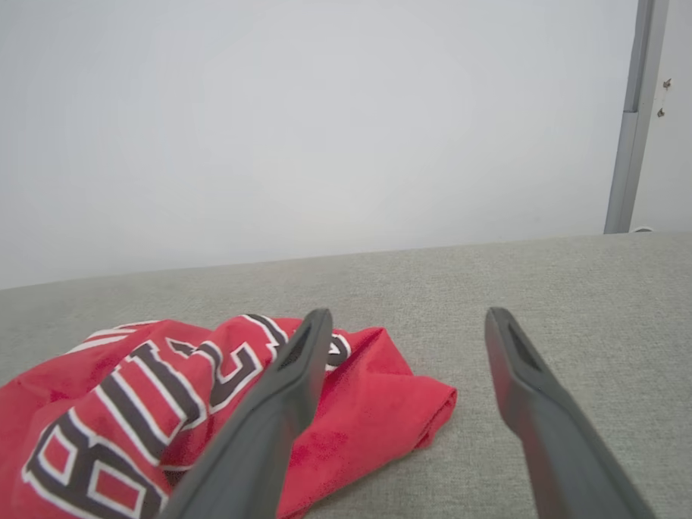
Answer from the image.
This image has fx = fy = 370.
The estimated depth of the garment near (140, 406) from the camera is 6 in.
The estimated depth of pixel (663, 245) from the camera is 13 in.
The estimated depth of the grey post near (629, 110) from the camera is 19 in.
The estimated depth of pixel (133, 487) from the camera is 6 in.
The estimated depth of pixel (612, 29) from the camera is 16 in.
The estimated depth of pixel (685, 217) from the camera is 21 in.
